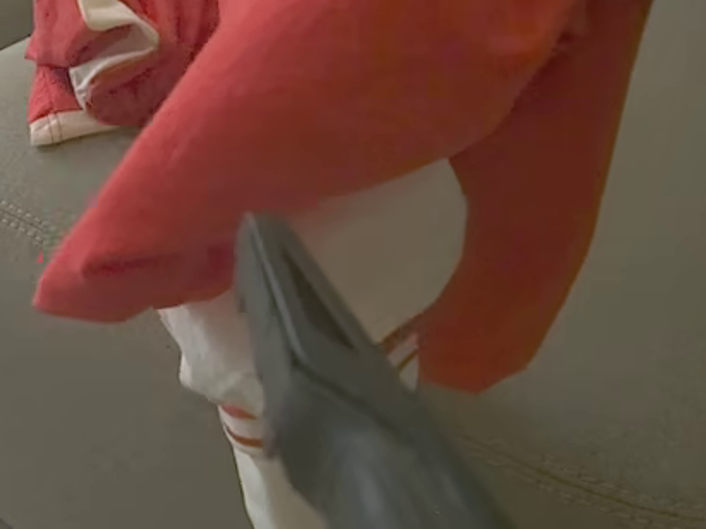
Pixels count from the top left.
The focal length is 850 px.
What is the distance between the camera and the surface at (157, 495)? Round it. roughly 0.44 metres
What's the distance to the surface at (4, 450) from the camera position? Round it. roughly 0.50 metres
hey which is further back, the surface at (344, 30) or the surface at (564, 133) the surface at (564, 133)
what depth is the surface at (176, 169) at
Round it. roughly 0.15 metres
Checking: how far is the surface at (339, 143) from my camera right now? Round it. roughly 0.16 metres
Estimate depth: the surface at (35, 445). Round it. roughly 0.48 metres
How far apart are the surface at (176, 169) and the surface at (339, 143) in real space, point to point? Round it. roughly 0.03 metres
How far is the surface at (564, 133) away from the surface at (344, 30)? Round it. roughly 0.08 metres
